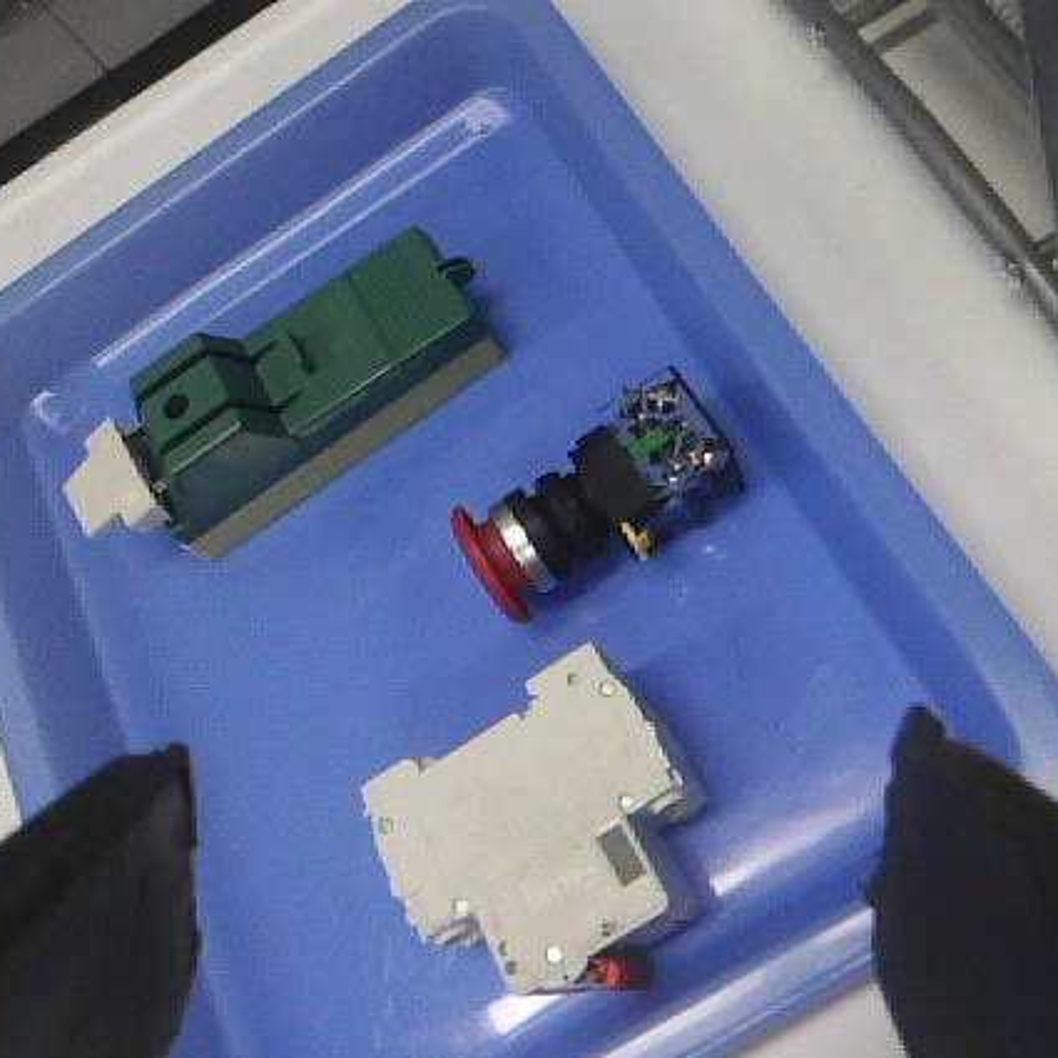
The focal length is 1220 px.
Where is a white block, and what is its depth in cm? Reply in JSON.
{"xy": [533, 817], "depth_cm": 29.7}
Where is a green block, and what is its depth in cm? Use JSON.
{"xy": [299, 379], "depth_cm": 37.5}
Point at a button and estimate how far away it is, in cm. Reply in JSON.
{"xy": [601, 489], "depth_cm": 32.3}
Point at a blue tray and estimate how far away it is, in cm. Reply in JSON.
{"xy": [927, 601], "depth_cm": 29.2}
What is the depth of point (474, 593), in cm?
36.4
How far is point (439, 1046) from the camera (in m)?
0.325
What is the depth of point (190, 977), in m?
0.113
